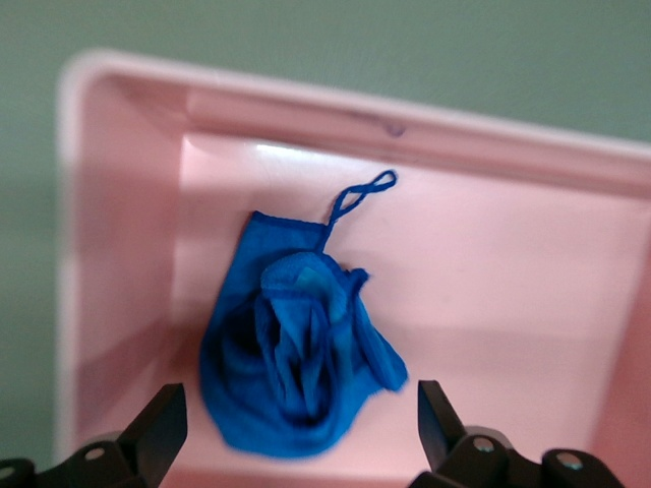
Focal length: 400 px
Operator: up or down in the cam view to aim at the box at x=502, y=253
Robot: up
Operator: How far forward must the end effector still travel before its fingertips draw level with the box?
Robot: 3.5 inches
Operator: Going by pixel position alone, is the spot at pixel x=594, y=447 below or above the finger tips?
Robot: below
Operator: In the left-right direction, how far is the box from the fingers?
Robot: 4.8 inches right
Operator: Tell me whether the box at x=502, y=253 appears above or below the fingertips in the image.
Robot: above
